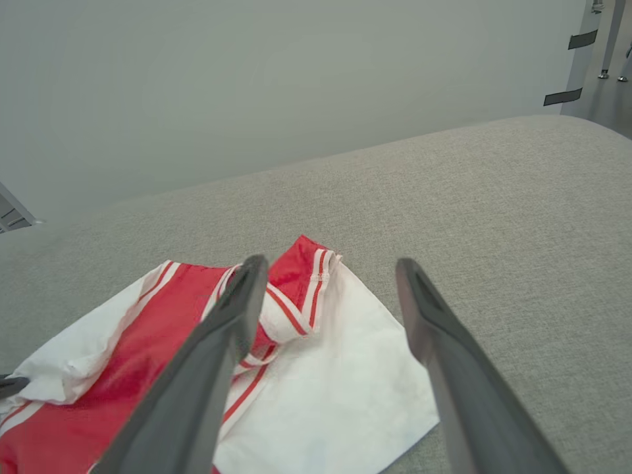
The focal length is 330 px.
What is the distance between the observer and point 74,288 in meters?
0.309

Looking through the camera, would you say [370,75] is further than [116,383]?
Yes

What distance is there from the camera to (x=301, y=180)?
0.386 meters

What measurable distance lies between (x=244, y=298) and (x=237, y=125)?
0.583 meters

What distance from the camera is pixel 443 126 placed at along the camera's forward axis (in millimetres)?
608

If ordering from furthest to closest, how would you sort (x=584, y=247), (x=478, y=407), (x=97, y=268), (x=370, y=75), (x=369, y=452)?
(x=370, y=75) → (x=97, y=268) → (x=584, y=247) → (x=369, y=452) → (x=478, y=407)

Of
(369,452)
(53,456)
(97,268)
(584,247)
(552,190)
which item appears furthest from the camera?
(97,268)

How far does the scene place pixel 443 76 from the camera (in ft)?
1.806

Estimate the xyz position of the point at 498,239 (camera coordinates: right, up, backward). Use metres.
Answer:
(0.141, -0.002, -0.247)

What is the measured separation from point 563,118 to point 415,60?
0.248 metres

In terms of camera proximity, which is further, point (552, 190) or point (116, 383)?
point (552, 190)

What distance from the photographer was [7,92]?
56.4cm

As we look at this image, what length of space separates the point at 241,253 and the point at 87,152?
55.9cm

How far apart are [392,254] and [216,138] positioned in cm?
49.2

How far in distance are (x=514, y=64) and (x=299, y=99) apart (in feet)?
1.233

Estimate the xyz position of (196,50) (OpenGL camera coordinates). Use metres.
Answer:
(-0.195, 0.306, -0.522)

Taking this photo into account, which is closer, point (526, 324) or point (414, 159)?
point (526, 324)

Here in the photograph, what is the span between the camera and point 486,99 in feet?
1.893

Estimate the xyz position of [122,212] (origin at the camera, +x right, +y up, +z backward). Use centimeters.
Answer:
(-25.4, 3.2, -42.1)

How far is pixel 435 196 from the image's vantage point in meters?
0.301

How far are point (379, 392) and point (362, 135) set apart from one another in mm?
526

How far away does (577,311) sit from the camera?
19.2cm

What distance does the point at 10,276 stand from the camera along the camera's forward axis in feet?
1.173
